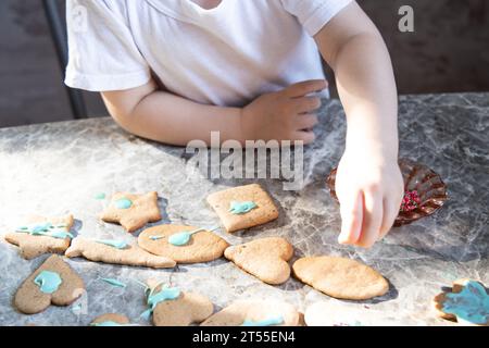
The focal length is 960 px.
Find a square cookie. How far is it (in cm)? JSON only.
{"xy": [243, 207], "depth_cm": 92.0}
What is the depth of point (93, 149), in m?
1.043
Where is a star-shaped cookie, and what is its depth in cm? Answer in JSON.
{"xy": [132, 210], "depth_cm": 92.9}
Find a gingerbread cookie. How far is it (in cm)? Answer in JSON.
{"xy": [116, 253], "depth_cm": 87.8}
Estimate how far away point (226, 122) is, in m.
1.041
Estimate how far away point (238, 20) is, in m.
1.019
